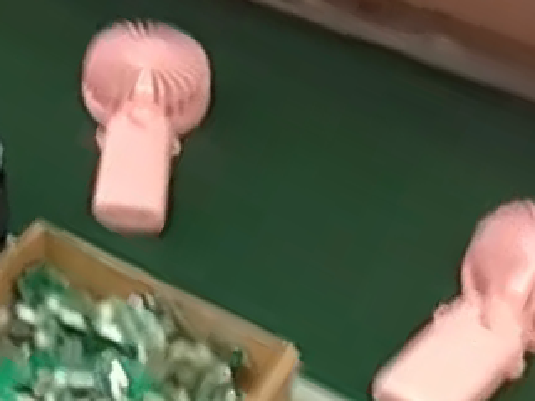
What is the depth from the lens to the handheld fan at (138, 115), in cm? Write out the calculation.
Opposite edges: (146, 23), (146, 234)
Physical size parallel to the image plane ≈ 14.1 cm
Apparent size = 234 - 23 = 211 px
Focal length ≈ 1140 px
Distance from the camera = focal length · physical size / apparent size = 1140 · 14.1 / 211 = 76.2 cm
